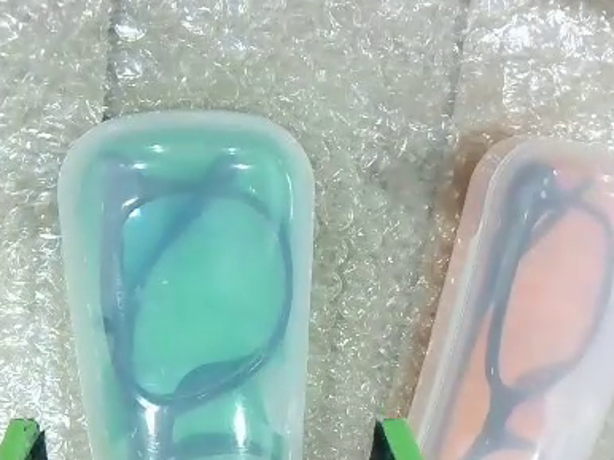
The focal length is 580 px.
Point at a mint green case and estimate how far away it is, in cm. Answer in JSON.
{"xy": [193, 360], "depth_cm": 14.6}
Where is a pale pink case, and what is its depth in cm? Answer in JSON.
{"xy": [543, 309], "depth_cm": 14.0}
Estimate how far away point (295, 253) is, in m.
0.15
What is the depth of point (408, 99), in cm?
14.1
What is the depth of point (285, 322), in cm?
15.0
